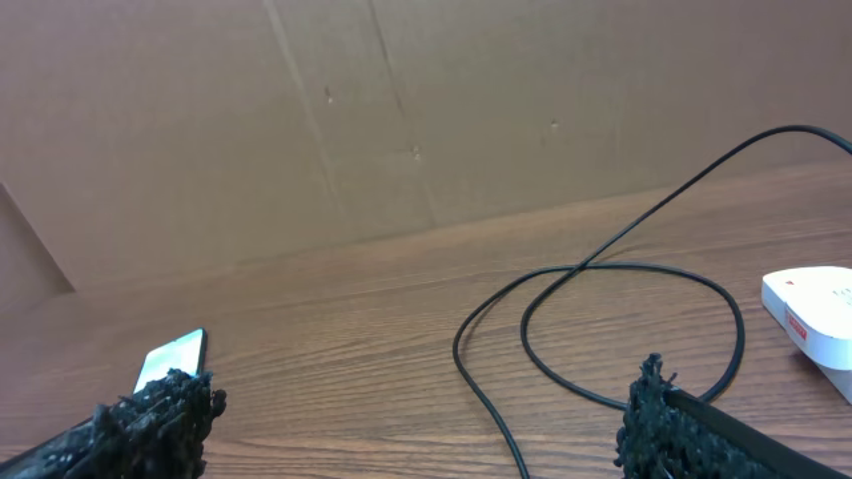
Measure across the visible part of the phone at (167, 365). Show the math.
Physical span ≈ 8.2 cm
Opposite edges: (138, 379), (205, 348)
Apparent span = √((205 - 138)² + (379 - 348)²) = 74 px
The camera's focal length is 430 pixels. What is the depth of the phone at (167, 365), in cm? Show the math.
Distance = focal length × physical span / apparent span = 430 × 8.2 / 74 = 47.6 cm
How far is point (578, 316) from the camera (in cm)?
39.2
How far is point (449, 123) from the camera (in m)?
0.593
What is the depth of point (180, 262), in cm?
81.9
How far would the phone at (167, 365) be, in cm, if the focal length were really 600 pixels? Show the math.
Distance = focal length × physical span / apparent span = 600 × 8.2 / 74 = 66.5 cm
